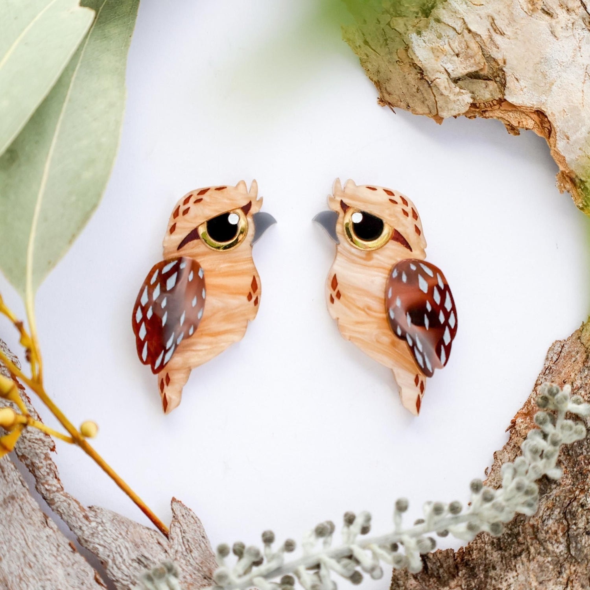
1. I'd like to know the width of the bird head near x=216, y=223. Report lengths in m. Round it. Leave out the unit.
0.02
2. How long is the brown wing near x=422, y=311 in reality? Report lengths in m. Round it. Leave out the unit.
0.02
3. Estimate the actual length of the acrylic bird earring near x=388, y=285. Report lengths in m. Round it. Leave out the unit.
0.05
